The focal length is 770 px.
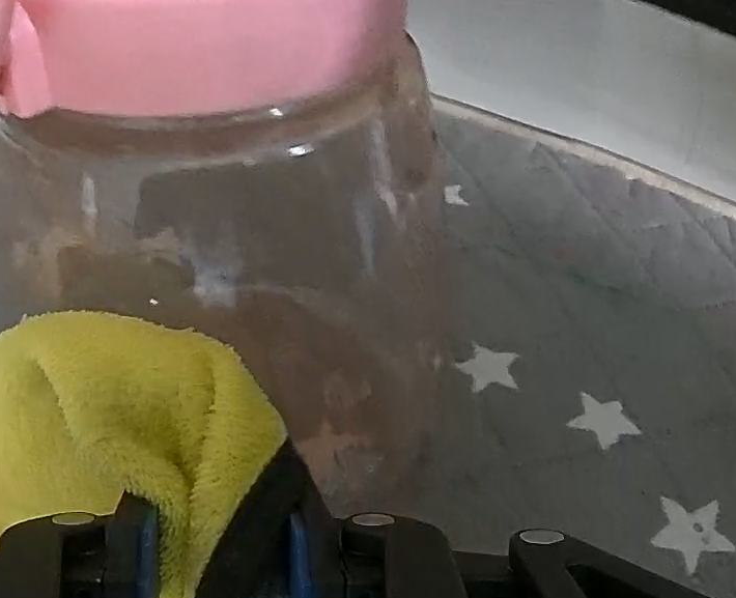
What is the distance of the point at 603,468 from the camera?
248 millimetres

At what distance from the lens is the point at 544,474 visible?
0.245 m

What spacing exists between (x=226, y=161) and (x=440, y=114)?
0.961 feet

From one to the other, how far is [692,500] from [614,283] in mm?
109

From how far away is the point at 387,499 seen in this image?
0.767 ft

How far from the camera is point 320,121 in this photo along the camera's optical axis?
0.151 meters

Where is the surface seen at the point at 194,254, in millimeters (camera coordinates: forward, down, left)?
(152, -9, 34)

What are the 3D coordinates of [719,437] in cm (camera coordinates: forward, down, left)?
(26.1, 5.0, -13.1)

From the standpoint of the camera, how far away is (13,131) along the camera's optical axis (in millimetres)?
141

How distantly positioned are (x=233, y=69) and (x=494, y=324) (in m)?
0.183

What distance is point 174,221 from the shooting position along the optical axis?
14.8 centimetres

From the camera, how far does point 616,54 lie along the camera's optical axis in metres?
2.285

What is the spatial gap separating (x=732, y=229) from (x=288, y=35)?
0.986 ft

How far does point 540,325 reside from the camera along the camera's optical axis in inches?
11.72

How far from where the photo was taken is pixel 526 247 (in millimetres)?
334

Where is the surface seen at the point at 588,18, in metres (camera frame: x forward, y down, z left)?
(2.498, -0.958, -0.795)

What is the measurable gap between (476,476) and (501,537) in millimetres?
24
